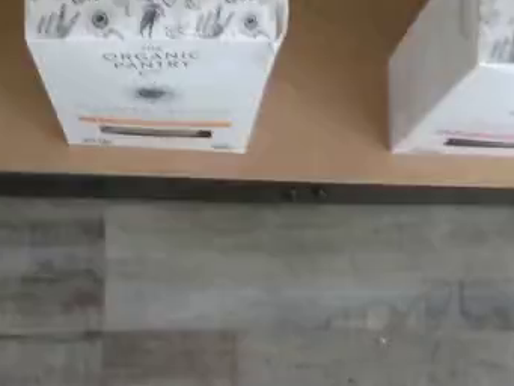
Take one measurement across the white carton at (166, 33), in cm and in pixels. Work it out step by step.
Real size ~ 12.1 cm
Endpoints: (26, 27), (282, 38)
Size in pixels = sqrt((282 - 26)**2 + (38 - 27)**2) = 256 px
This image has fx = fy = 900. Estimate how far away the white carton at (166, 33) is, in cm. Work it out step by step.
Depth = focal length * real size / size in pixels = 900 * 12.1 / 256 = 42.5 cm
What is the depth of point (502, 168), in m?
0.61
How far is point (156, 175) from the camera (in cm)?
61.1
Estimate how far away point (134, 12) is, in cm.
42.8
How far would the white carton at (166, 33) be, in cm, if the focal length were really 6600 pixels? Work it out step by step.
Depth = focal length * real size / size in pixels = 6600 * 12.1 / 256 = 312.0 cm
